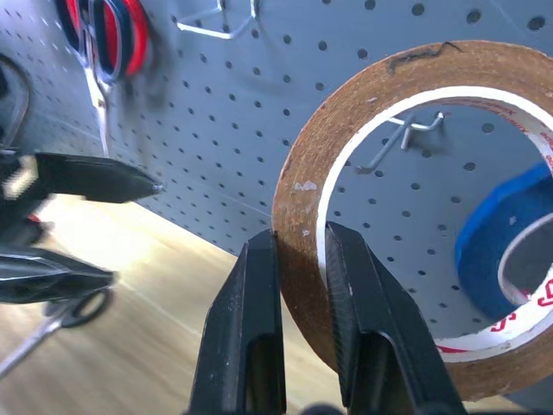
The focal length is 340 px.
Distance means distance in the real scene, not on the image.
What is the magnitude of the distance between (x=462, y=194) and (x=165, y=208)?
35.0 centimetres

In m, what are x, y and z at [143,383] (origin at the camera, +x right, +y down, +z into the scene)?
(-0.119, 0.166, 0.317)

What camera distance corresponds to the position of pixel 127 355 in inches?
13.22

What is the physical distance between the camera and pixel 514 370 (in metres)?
0.094

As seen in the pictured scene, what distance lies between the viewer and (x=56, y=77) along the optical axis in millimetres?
400

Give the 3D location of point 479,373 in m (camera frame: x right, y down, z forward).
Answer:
(0.058, 0.047, 0.094)

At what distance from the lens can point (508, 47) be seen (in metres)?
0.090

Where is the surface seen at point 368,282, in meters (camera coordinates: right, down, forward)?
(0.020, 0.016, 0.071)

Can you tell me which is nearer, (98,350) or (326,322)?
(326,322)

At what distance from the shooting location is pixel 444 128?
189mm

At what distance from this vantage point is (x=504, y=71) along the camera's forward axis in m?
0.091

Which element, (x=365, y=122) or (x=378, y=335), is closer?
(x=378, y=335)

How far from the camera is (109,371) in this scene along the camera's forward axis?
1.071ft

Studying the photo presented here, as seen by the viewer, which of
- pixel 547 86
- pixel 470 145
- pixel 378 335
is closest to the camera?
pixel 378 335

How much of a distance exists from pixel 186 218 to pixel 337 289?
14.71 inches

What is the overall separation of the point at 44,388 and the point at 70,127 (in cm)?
31.1

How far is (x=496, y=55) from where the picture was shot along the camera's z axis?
9.1 cm

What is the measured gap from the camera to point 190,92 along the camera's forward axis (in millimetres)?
291

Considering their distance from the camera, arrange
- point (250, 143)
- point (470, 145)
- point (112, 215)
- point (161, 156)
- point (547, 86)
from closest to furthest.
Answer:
point (547, 86)
point (470, 145)
point (250, 143)
point (161, 156)
point (112, 215)

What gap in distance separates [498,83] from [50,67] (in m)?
0.459

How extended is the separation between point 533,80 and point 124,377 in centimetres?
36.8

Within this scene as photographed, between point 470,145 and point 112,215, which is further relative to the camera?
point 112,215

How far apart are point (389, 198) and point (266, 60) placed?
12.6 cm
